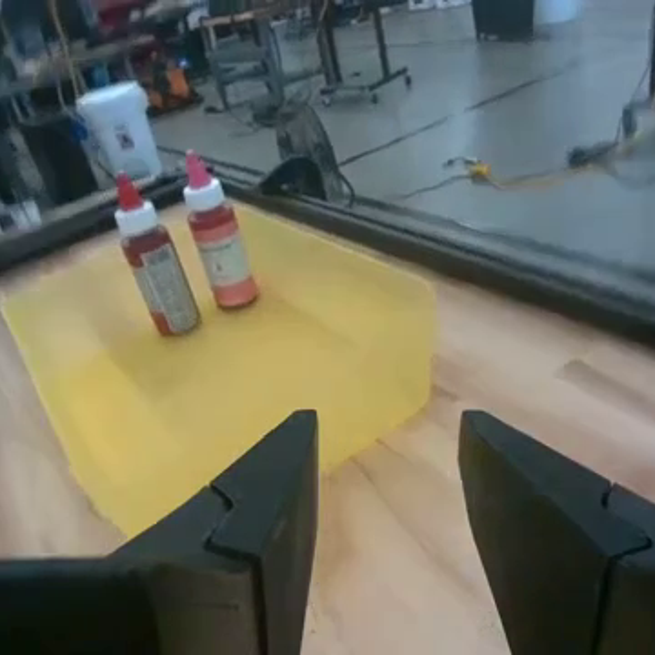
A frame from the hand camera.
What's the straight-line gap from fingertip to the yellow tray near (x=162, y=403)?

Something like 29.5 cm.

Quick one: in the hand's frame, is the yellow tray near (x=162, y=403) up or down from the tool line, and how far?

The gripper should go 12.1 cm down.

